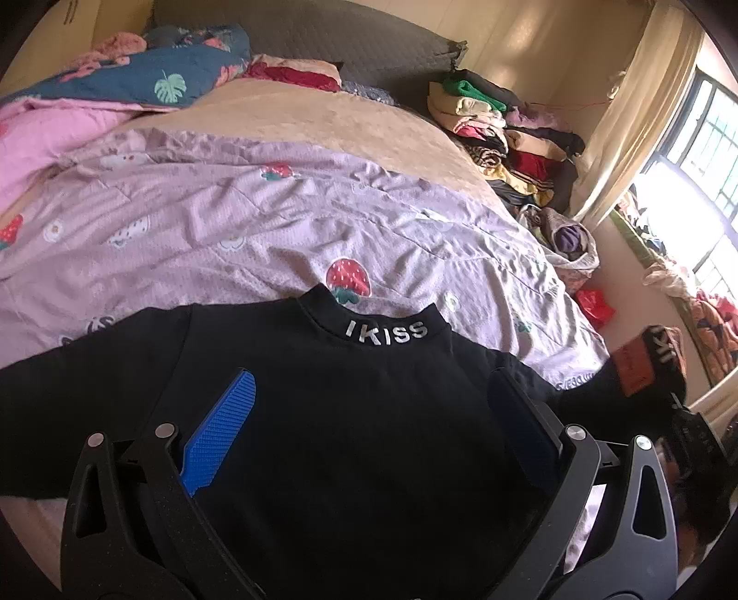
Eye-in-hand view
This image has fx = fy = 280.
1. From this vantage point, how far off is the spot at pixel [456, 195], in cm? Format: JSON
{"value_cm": 58.5}
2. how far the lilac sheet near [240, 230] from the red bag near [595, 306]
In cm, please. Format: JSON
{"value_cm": 172.8}
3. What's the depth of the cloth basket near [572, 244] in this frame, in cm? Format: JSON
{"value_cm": 123.3}
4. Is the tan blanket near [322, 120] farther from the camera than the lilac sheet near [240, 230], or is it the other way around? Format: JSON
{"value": "tan blanket"}
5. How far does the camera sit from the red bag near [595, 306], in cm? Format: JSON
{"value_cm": 124.2}
